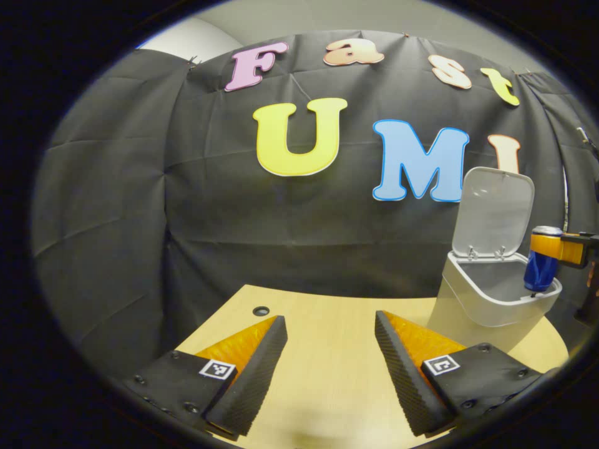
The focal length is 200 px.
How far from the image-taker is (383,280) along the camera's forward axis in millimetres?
707

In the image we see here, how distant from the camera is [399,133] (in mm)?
574

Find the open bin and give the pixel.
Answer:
(500, 299)

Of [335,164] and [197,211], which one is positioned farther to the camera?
[197,211]

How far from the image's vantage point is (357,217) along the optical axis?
26.76 inches

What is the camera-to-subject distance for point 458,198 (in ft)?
1.850

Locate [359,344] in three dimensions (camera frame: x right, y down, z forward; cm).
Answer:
(14.5, 35.6, 41.5)

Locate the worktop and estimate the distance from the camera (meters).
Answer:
[327,380], 0.303 meters

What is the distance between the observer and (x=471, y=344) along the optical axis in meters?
0.163

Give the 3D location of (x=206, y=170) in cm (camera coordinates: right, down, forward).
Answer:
(-41.1, -26.6, 78.1)

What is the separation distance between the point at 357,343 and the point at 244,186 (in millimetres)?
717

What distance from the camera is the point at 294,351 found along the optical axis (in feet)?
1.344

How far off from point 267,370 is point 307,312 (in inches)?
21.74

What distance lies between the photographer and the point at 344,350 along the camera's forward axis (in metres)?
0.401

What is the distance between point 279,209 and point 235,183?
0.728 feet

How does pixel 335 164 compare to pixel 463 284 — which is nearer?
pixel 463 284

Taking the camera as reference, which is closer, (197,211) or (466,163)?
(466,163)

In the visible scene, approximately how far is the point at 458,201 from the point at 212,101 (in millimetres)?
1167

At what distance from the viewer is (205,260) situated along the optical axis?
2.923 feet
